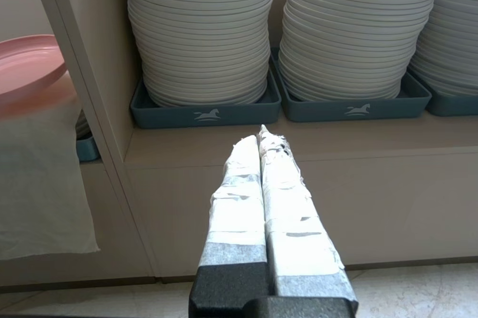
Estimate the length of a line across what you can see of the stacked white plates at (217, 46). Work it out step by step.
True span ≈ 22.2 cm
Edges: (137, 46), (269, 46)
Span in the image = 269 − 137 = 132 px
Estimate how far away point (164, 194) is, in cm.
52.4
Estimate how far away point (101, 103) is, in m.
0.410
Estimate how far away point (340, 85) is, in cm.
51.3
